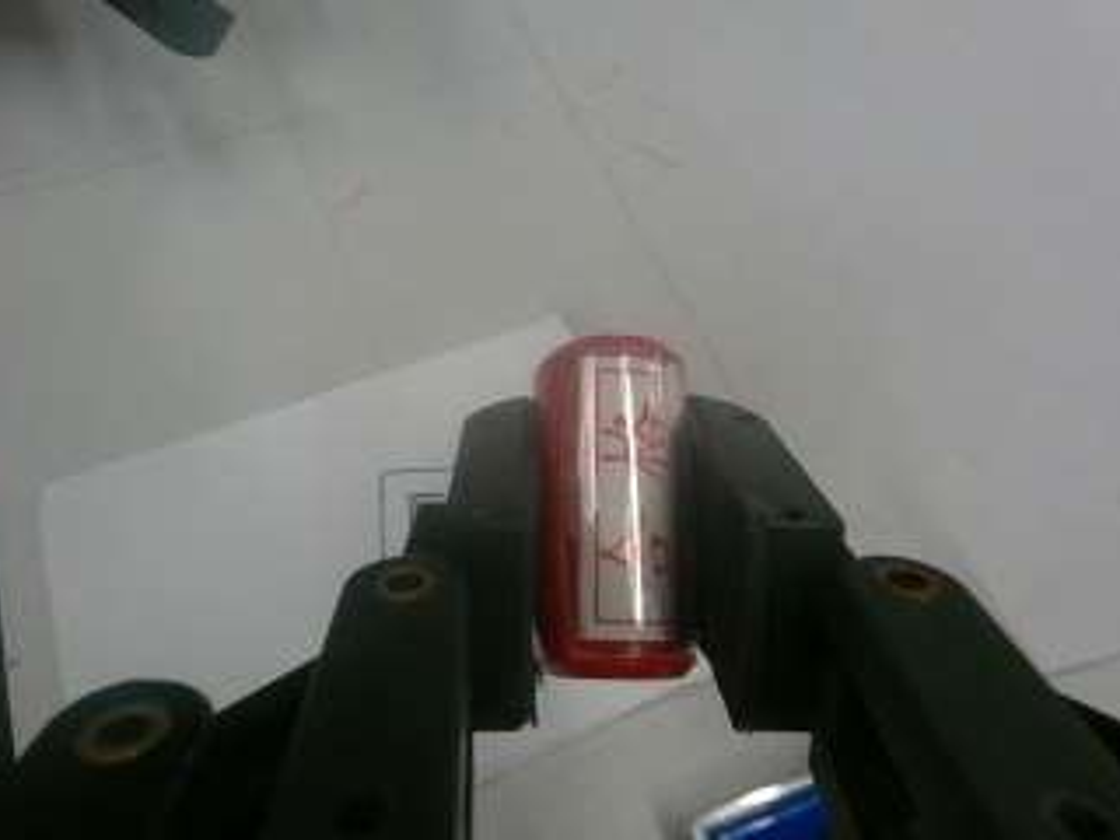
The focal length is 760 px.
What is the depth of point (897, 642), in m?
0.06
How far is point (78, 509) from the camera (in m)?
0.19
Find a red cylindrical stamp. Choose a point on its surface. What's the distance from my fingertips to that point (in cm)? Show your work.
Where the fingertips would meet: pixel (601, 463), depth ≈ 11.2 cm
Red cylindrical stamp: pixel (607, 386), depth ≈ 9.5 cm
Forward = object depth − fingertip depth = 9.5 − 11.2 = -1.7 cm
Right of the fingertips ≈ -0.1 cm
Down from the fingertips ≈ -1.1 cm
Total distance = √(forward² + right² + down²) = √((-1.7)² + (-0.1)² + (-1.1)²) = 2.0 cm
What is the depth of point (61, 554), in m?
0.19
